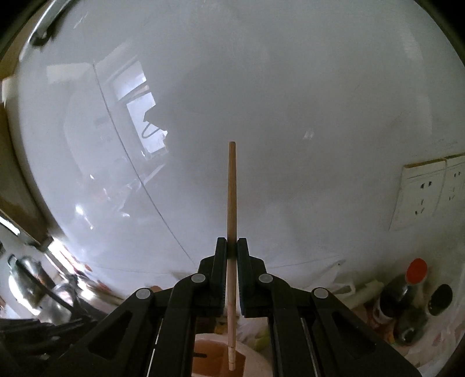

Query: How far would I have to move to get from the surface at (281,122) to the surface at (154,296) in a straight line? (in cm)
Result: Roughly 12.8cm.
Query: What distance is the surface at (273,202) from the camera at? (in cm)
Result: Roughly 14.9cm.
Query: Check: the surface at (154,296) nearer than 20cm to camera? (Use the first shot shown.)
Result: Yes.
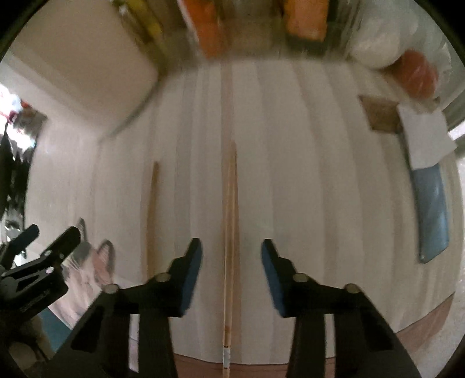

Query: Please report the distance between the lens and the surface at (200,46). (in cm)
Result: Roughly 14.2cm.
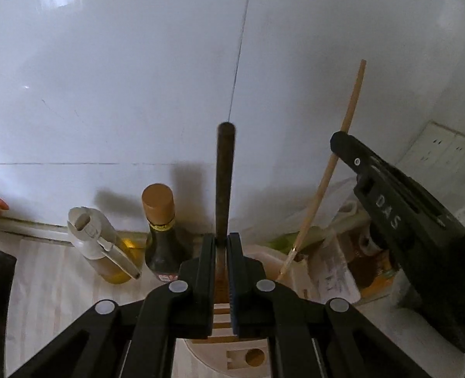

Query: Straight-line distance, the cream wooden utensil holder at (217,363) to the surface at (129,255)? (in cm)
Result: Roughly 26.4cm.
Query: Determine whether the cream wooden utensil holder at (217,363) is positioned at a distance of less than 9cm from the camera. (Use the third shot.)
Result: No.
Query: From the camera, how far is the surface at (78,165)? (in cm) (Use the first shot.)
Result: Roughly 16.0cm.
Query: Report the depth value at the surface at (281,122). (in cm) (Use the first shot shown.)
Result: Roughly 11.2cm.
